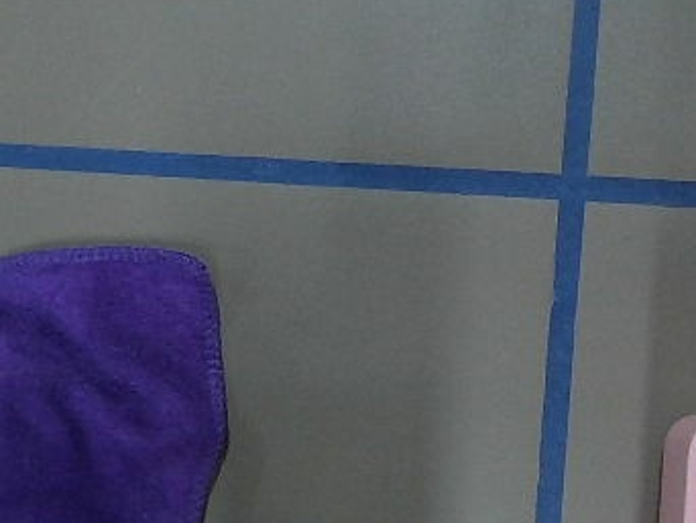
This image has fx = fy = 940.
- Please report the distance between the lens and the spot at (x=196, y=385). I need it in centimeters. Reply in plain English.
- Measured from the camera, the spot at (x=196, y=385) is 37.5 cm away.
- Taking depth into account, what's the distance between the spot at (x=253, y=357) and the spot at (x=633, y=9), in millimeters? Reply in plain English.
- A straight line from the spot at (x=253, y=357) to the spot at (x=633, y=9) would be 202 mm long.
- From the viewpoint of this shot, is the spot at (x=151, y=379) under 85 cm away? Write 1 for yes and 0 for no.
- 1
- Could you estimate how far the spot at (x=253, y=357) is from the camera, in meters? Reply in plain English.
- From the viewpoint of this photo, the spot at (x=253, y=357) is 0.379 m away.
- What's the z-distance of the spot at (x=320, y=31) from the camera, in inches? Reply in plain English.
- Relative to the camera, the spot at (x=320, y=31) sits at a depth of 15.1 in.
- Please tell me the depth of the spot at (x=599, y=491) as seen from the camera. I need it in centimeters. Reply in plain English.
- The camera is separated from the spot at (x=599, y=491) by 34.9 cm.
